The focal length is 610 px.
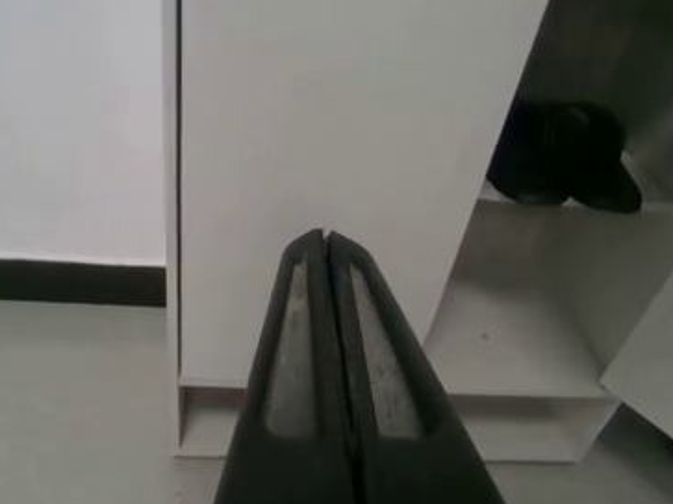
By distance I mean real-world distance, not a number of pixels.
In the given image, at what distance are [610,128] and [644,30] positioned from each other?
128 mm

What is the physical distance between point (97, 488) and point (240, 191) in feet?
1.28

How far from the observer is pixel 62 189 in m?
0.72

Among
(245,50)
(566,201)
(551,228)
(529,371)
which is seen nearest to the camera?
(245,50)

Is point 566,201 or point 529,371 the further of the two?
point 529,371

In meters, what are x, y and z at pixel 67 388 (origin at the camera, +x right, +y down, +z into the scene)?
(-0.330, 0.167, 0.707)

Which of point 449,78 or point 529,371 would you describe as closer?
point 449,78

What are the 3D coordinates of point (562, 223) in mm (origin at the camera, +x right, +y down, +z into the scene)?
(283, -36, 799)

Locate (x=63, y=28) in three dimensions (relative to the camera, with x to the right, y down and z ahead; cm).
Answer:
(-28.4, -23.3, 61.2)

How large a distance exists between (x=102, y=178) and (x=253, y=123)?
378 mm

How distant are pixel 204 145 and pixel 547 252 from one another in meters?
0.56

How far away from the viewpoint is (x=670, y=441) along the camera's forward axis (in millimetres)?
814

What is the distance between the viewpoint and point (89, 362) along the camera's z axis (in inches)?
29.36

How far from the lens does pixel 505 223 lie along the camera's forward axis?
2.786 feet

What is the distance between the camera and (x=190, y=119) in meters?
0.40

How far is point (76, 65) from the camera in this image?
2.088ft

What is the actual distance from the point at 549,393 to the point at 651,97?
12.75 inches

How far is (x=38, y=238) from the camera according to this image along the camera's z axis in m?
0.75

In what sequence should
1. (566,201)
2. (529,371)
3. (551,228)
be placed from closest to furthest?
1. (566,201)
2. (529,371)
3. (551,228)

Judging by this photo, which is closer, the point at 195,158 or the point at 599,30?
the point at 195,158

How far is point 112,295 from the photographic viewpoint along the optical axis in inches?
31.82

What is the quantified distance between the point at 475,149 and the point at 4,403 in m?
0.60

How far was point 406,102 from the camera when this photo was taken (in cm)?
42.8
